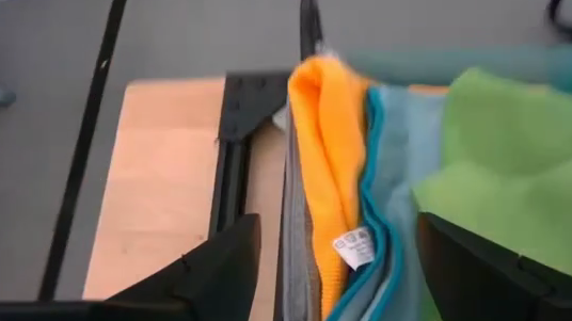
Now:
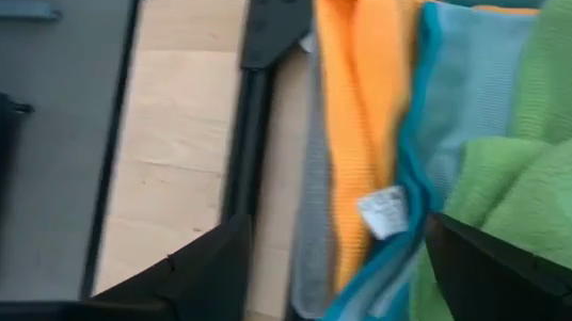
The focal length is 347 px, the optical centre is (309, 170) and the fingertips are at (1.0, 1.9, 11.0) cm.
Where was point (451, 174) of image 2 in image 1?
[405, 215]
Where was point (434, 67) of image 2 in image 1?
[382, 135]
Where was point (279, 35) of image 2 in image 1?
[252, 113]
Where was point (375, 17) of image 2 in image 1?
[334, 101]
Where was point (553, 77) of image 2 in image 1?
[467, 139]
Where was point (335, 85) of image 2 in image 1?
[308, 152]
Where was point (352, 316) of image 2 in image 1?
out of view
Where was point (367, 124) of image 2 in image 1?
[335, 179]
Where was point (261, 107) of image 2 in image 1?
[240, 173]
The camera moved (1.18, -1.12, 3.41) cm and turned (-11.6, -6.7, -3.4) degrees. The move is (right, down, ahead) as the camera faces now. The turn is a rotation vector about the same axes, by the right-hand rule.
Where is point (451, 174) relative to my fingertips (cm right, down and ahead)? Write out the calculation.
In image 1: (405, 215)
Lens distortion: small
Without the rotation = (405, 215) rotated by (11.6, 6.7, 3.4) degrees = (449, 152)
Shift in y = 152 - 174 = -22 px
Pixels from centre = 152 - 170 = -18 px
Depth = (focal length * move down - pixels from centre * move ahead) / shift = (347 * (-1.12) - (-18) * 3.41) / (-22) = (-388.64 - (-61.38)) / (-22) = -327.26 / (-22) = 14.9 cm
Right of the camera = (x - centre x) * depth / focal length = (451 - 309) * 14.9 / 347 = 6.1 cm
Down from the camera = (y - centre y) * depth / focal length = (174 - 170) * 14.9 / 347 = 0.2 cm
From the fingertips = (right, down, depth) - fingertips = (6.1, 0.2, 14.9) - (1.0, 1.9, 11.0) = (5.1, -1.7, 3.9) cm
Between the fingers? no
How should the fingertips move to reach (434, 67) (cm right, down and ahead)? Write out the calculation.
In image 1: (382, 135)
Lens distortion: small
Without the rotation = (382, 135) rotated by (11.6, 6.7, 3.4) degrees = (434, 65)
Shift in y = 65 - 67 = -2 px, too small to triangulate
Depth ≈ 15.9 cm
Right of the camera = (x - centre x) * depth / focal length = (434 - 309) * 15.9 / 347 = 5.7 cm
Down from the camera = (y - centre y) * depth / focal length = (67 - 170) * 15.9 / 347 = -4.7 cm
From the fingertips = (right, down, depth) - fingertips = (5.7, -4.7, 15.9) - (1.0, 1.9, 11.0) = (4.7, -6.6, 4.9) cm
Between the fingers? no
